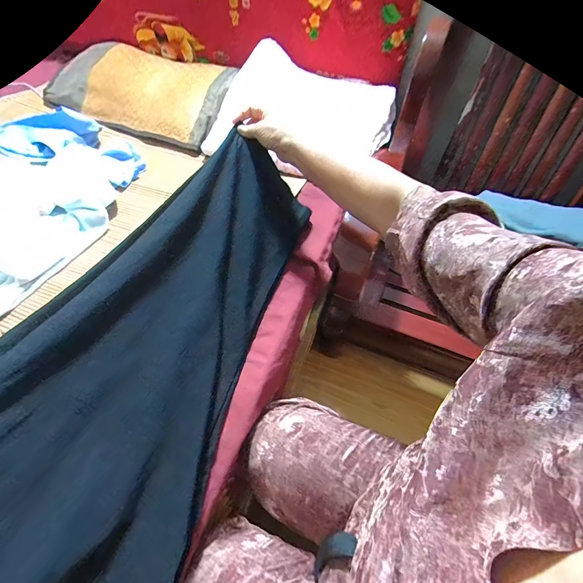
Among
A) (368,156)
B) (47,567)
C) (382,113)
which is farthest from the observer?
(382,113)

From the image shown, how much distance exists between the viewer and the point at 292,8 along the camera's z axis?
780 millimetres

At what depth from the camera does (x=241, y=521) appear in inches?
17.19

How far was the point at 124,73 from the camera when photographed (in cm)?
89.7

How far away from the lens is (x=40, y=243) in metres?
0.565

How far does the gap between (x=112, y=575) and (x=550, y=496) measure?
37.7cm

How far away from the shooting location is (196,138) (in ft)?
2.630

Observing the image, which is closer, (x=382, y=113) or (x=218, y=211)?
(x=218, y=211)

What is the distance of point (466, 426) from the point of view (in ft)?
0.665

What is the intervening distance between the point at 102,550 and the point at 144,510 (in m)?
0.044

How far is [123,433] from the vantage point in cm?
33.2

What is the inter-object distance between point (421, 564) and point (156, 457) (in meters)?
0.287

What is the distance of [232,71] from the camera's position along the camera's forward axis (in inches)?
35.25

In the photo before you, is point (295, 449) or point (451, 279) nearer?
point (451, 279)

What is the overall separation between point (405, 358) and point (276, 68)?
90.2 cm

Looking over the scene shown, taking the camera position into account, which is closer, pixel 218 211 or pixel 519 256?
pixel 519 256

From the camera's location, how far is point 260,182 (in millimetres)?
554

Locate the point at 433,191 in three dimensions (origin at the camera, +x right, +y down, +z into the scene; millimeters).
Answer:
(167, -118, 341)

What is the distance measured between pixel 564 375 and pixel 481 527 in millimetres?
112

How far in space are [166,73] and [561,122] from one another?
1.085 metres

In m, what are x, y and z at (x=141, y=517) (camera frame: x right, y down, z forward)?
(-0.161, 0.242, 0.312)

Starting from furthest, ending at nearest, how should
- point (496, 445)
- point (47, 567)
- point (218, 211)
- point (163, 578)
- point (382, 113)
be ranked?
point (382, 113) > point (218, 211) > point (163, 578) > point (47, 567) > point (496, 445)

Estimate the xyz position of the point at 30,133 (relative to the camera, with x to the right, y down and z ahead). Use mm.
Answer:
(-589, -357, 656)
